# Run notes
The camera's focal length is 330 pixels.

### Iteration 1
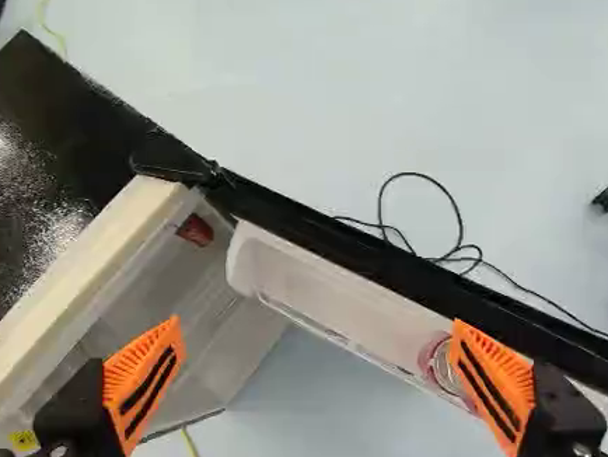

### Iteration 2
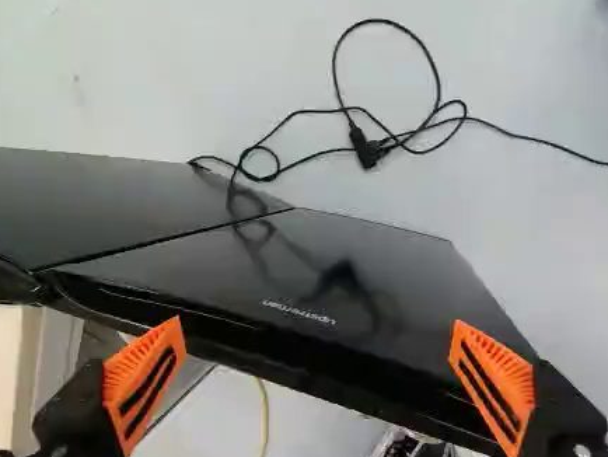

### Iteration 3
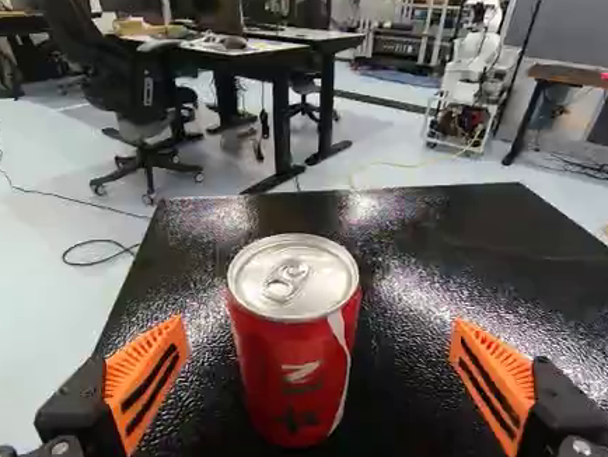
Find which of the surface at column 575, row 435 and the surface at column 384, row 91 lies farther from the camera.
the surface at column 384, row 91
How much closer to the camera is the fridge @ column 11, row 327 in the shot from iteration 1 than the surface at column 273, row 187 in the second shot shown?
76.6 cm
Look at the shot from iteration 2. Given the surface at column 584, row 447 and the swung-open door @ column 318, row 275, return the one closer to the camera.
the surface at column 584, row 447
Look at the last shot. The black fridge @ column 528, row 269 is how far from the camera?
30.6 cm
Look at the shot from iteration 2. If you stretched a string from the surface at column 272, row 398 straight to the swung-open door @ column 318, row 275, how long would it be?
97.0 cm
